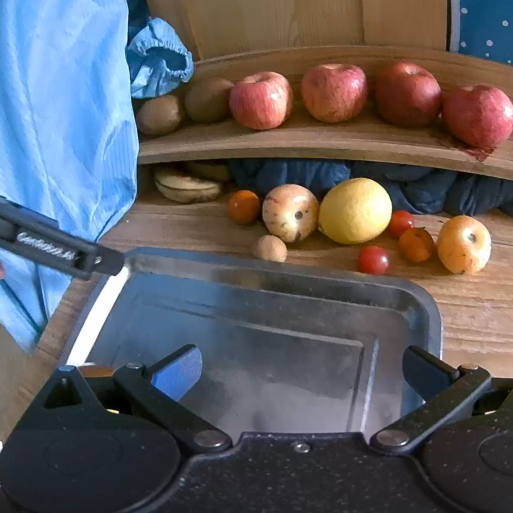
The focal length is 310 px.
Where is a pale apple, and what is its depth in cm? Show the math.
Position in the image: (291, 211)
Opposite edges: (290, 184), (290, 242)
Size in the image = 242 - 184 = 58 px
Actual size: about 5.0 cm
Depth = focal length * actual size / size in the image = 310 * 5.0 / 58 = 26.7 cm
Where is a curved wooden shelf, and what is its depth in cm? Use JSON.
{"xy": [381, 143], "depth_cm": 25.4}
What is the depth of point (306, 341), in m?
0.23
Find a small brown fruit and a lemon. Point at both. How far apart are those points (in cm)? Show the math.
Small brown fruit: at (270, 248), depth: about 25.7 cm
Lemon: at (355, 210), depth: about 23.8 cm
Offset in the image plane: about 7.4 cm
Depth offset = 25.7 - 23.8 = 1.9 cm
Straight-line distance = sqrt(offset in the image plane^2 + depth offset^2) = sqrt(7.4^2 + 1.9^2) = 7.6 cm
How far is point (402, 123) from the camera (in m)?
0.26
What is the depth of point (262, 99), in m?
0.25
